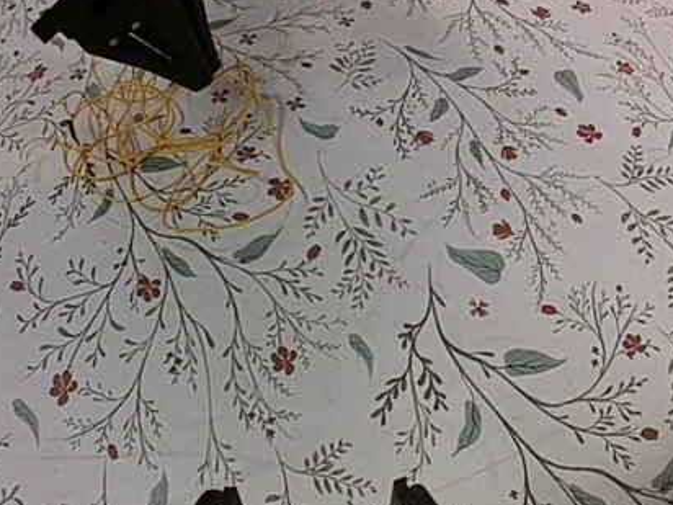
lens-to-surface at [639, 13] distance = 38.9 cm
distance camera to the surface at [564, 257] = 29.0 cm
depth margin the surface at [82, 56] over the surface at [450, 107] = 5.8 cm
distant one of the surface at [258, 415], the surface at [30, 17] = the surface at [30, 17]
